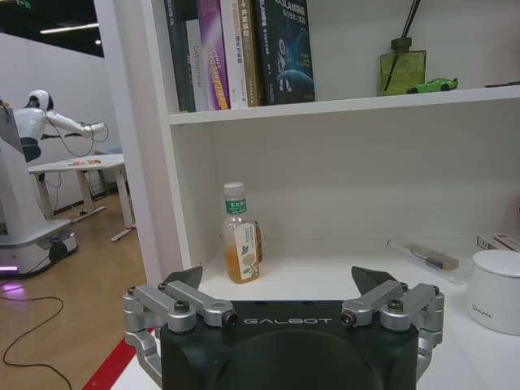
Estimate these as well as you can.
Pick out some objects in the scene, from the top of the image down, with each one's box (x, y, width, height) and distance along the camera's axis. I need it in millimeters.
- purple book: [197, 0, 33, 110], 563 mm
- brown book: [238, 0, 27, 107], 563 mm
- white book: [220, 0, 28, 109], 547 mm
- dark blue book: [256, 0, 59, 105], 586 mm
- dark blue book: [164, 0, 32, 112], 561 mm
- white book: [186, 20, 23, 92], 580 mm
- green glass diffuser bottle: [379, 37, 48, 59], 654 mm
- green toy car: [408, 78, 50, 15], 536 mm
- white table: [28, 154, 107, 87], 2934 mm
- orange juice bottle: [223, 183, 36, 101], 621 mm
- white small box: [477, 235, 34, 15], 689 mm
- white table: [112, 237, 408, 153], 414 mm
- white round canister: [467, 250, 53, 85], 444 mm

